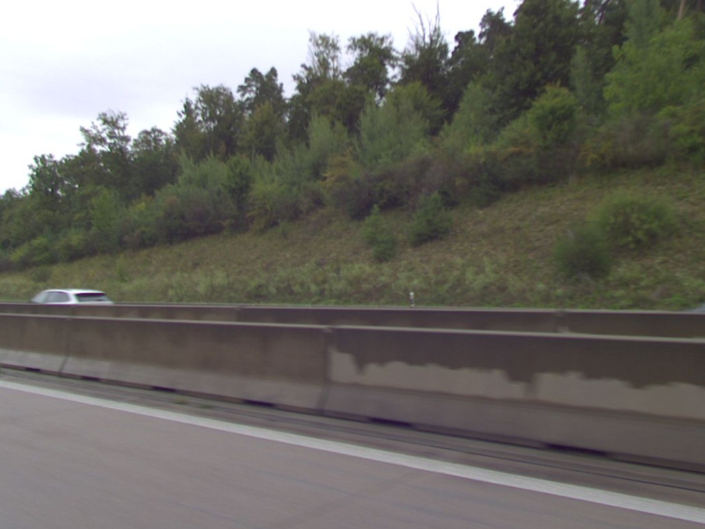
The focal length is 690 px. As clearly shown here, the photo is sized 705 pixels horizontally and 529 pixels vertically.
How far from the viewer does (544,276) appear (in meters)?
31.5

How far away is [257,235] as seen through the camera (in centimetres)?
5128

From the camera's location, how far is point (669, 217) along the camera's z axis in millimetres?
30148

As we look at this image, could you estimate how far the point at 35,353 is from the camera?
41.0 feet

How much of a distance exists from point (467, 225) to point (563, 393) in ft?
107

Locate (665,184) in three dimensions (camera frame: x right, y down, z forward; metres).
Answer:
(14.96, -3.71, 34.15)

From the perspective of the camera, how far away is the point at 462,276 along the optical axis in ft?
113

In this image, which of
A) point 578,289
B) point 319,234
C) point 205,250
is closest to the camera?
point 578,289

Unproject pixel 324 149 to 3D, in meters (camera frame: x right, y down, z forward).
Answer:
(-2.74, -10.82, 67.07)

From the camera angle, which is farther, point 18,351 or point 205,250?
point 205,250

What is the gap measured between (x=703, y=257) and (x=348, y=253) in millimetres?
19605

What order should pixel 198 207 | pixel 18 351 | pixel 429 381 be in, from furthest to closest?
1. pixel 198 207
2. pixel 18 351
3. pixel 429 381

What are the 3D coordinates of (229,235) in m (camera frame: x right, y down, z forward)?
(-9.58, -2.18, 52.88)

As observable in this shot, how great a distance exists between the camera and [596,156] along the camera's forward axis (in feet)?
120

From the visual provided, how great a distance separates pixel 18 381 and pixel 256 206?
4029 centimetres

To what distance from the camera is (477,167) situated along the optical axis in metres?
40.1

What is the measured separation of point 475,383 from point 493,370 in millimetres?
272

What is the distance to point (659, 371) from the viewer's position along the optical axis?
19.5 feet

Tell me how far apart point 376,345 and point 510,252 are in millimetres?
27690

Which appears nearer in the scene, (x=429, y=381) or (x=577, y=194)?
(x=429, y=381)

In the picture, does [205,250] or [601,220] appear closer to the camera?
[601,220]

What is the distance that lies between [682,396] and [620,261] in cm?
2592

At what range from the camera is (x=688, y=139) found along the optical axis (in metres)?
33.9
